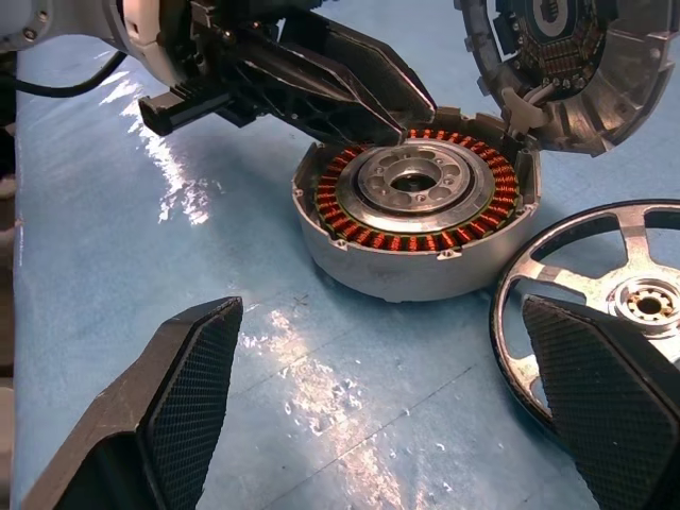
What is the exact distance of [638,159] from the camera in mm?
199

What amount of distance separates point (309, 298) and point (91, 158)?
202 millimetres

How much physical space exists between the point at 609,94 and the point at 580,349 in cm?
8.0

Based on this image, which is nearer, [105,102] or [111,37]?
[111,37]

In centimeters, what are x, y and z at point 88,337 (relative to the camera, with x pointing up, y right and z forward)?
(-3.5, -10.6, 17.9)

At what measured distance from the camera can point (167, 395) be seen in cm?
6.4

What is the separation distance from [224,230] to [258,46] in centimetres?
9.0

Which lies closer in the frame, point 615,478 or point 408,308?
point 615,478

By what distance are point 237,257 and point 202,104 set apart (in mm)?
70

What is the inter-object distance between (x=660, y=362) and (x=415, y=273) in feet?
0.256

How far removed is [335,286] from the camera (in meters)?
0.180

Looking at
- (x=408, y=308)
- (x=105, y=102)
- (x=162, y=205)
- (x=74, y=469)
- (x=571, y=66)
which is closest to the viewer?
(x=74, y=469)

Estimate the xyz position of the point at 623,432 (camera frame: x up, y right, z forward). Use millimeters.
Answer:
(-29, 47, 68)

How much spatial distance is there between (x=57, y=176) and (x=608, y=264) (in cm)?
31.3

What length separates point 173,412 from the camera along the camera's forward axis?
0.218 feet

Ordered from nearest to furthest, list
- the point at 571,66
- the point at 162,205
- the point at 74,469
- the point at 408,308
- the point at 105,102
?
the point at 74,469, the point at 571,66, the point at 408,308, the point at 162,205, the point at 105,102

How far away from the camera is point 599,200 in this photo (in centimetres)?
18.4

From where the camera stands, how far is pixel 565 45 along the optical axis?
0.420ft

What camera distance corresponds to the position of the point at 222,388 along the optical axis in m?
0.089

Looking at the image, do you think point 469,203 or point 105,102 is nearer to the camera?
point 469,203

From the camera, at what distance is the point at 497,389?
14.0cm

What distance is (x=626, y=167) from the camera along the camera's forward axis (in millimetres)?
197

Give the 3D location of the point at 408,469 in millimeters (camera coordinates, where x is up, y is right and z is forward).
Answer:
(-66, 23, 129)
